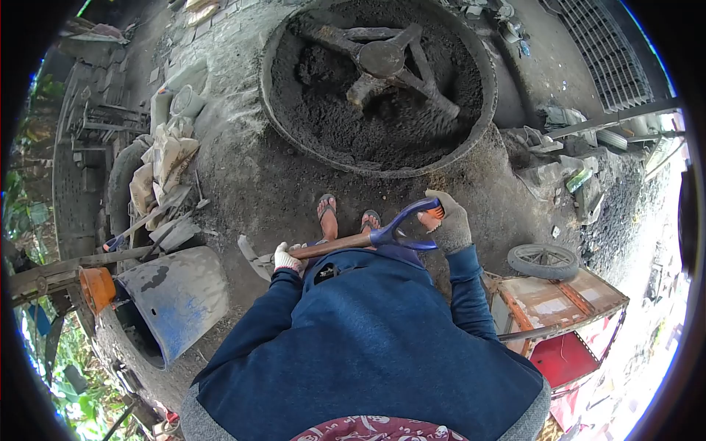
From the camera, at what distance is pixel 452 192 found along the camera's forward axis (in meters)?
1.269

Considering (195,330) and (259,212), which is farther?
(259,212)

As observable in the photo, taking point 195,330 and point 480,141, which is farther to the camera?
point 480,141

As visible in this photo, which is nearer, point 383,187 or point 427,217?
point 427,217

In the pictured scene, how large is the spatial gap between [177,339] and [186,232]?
0.877 metres

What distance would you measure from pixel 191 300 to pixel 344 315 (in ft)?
3.871

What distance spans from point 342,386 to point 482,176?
143.6cm

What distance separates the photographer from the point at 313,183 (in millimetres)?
1330

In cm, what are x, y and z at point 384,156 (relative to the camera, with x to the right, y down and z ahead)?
(21.7, -42.5, 140.9)

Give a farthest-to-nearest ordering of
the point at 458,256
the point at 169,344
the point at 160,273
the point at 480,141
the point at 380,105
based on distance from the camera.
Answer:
the point at 380,105 > the point at 480,141 > the point at 160,273 > the point at 169,344 > the point at 458,256

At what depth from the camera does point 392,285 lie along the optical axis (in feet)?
1.162

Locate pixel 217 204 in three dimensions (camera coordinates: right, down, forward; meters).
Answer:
(-0.973, -0.135, 1.448)

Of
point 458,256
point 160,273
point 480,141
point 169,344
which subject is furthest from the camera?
point 480,141

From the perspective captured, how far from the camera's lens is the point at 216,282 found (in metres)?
1.230

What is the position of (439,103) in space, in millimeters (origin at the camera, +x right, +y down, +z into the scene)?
(550, -738, 1183)

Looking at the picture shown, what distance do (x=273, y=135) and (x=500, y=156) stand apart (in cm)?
151.9

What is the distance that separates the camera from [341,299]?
0.296 meters

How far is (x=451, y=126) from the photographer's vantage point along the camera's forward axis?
1.212 m

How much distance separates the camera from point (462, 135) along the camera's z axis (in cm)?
122.8

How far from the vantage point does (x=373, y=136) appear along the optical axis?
1.416 meters

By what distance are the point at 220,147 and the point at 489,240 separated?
6.490 ft

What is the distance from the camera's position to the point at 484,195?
4.070 feet

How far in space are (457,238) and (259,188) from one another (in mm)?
1268
